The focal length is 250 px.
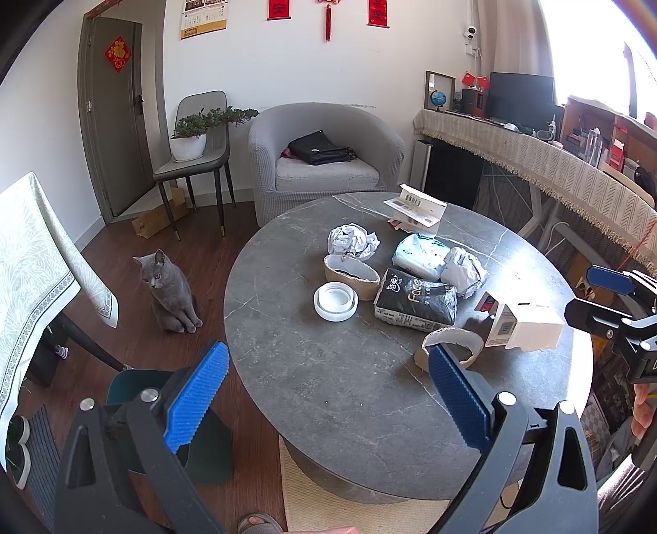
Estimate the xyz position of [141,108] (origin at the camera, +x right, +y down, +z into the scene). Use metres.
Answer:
(-1.916, -1.698, 1.663)

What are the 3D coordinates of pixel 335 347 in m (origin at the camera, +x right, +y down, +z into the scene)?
(0.007, 0.062, 0.200)

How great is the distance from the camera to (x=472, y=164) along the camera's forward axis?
139.1 cm

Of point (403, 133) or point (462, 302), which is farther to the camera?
point (403, 133)

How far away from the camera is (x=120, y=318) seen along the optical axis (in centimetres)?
83.0

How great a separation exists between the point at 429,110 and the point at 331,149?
2.578 ft

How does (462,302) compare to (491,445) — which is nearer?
(491,445)

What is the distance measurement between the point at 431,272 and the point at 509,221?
4.974 feet

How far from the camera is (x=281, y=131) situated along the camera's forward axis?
1.24 metres

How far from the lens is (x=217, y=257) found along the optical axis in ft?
3.86

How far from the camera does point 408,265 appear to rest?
0.859 ft

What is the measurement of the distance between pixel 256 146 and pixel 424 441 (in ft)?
3.42

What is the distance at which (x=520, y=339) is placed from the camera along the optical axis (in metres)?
0.15

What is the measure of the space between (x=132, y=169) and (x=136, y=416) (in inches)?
108.68

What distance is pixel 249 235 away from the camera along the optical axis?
133.5 centimetres

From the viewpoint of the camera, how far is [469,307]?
0.23m

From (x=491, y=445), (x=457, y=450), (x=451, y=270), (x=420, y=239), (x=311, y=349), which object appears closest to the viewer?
(x=491, y=445)

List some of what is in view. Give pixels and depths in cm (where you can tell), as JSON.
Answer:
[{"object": "tape roll", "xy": [336, 302], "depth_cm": 22.6}, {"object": "torn cardboard ring", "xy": [451, 345]}, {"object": "whole grey cat", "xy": [168, 287], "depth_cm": 66.3}]
